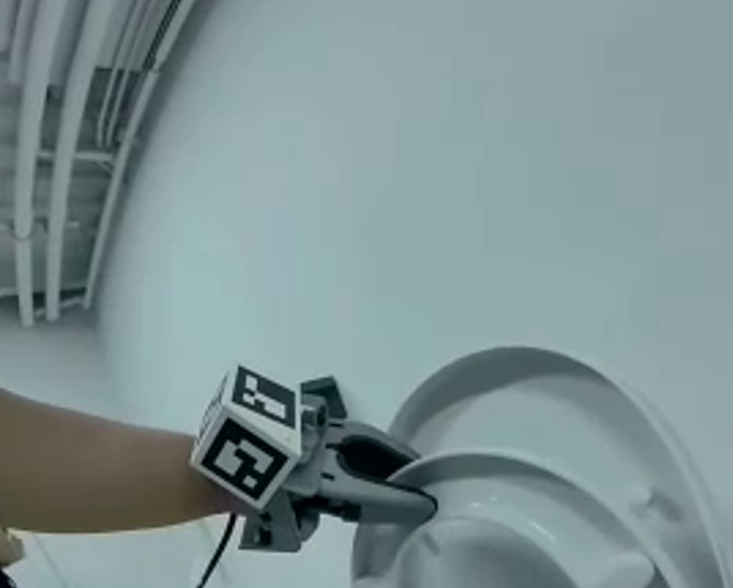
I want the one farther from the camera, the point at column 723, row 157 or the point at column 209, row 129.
point at column 209, row 129
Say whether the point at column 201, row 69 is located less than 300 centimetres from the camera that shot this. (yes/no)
Yes
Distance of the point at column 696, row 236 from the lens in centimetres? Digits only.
42.3
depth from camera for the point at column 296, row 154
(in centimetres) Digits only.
98.1
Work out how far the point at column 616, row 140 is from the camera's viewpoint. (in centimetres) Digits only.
49.8
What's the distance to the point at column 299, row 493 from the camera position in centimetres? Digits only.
28.0
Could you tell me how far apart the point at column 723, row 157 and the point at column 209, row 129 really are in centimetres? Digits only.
131.8
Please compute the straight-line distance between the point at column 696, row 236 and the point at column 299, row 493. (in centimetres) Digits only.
51.8
